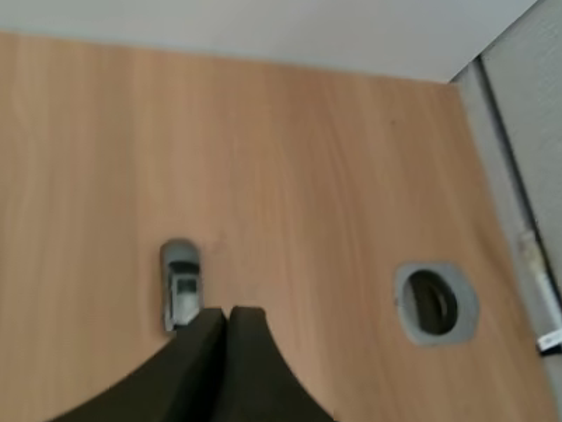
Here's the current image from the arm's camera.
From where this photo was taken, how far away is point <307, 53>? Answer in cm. 48.1cm.
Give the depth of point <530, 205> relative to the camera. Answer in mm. 484mm.
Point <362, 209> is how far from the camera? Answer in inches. 18.2in.
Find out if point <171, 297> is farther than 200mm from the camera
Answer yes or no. Yes.
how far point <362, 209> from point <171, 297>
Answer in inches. 7.2in.
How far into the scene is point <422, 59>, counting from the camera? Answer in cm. 51.7cm.
